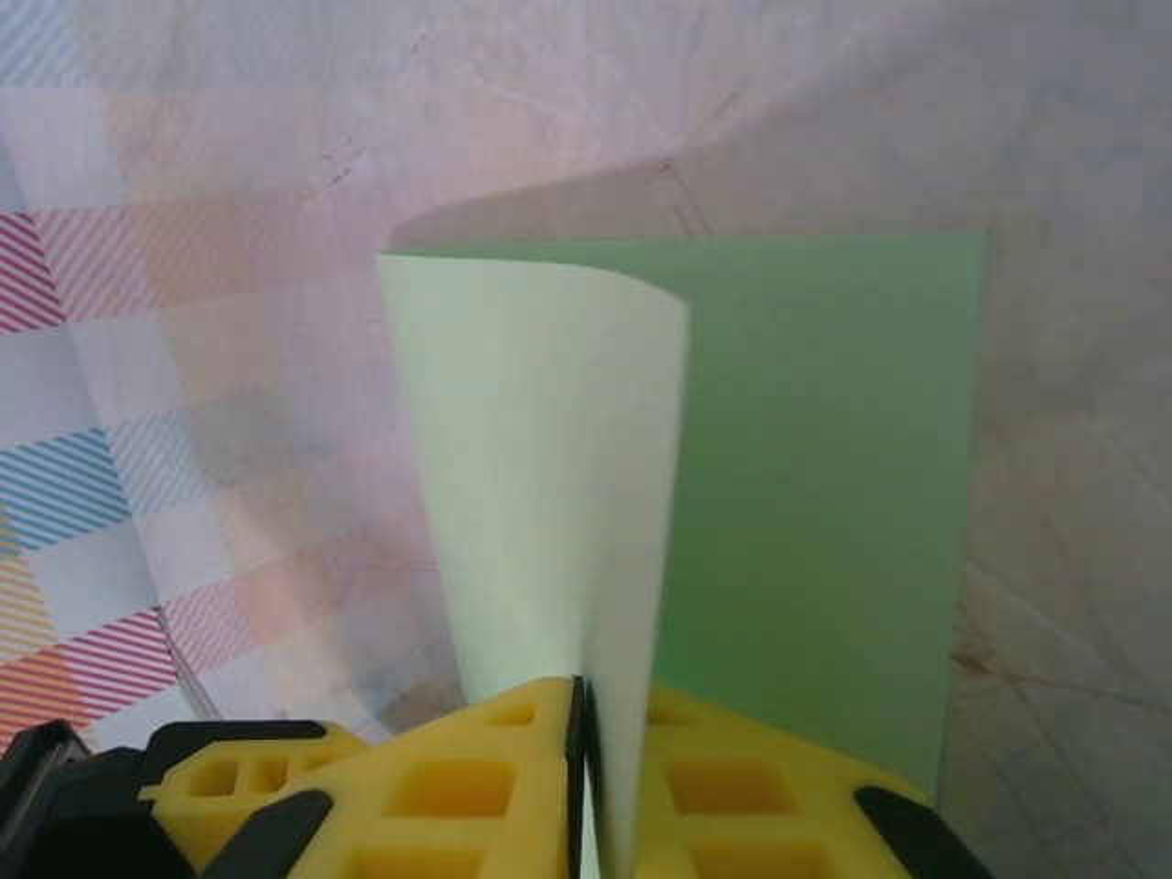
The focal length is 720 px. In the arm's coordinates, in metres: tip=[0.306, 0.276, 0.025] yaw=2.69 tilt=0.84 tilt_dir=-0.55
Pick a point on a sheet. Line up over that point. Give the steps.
Sheet: at (834, 477)
Going straight down, the gripper lands at: (666, 661)
Error right in the picture: about 0.023 m
Error up in the picture: about 0.037 m
Picture right, in the arm's axes = (cos(yaw), sin(yaw)) = (cos(2.69), sin(2.69)) = (-0.900, 0.436)
Picture up, in the arm's axes = (-sin(yaw), cos(yaw)) = (-0.436, -0.900)
Move = error right * picture right + error up * picture up = 0.023 * (-0.900, 0.436) + 0.037 * (-0.436, -0.900) = (-0.037, -0.023) m
Target = tip + move = (0.306, 0.276) + (-0.037, -0.023) = (0.269, 0.253) m
Length of the move = sqrt((-0.037)^2 + (-0.023)^2) = 0.044 m
Lined up before the move (within 0.02 m)? 0.044 >= 0.02, so no
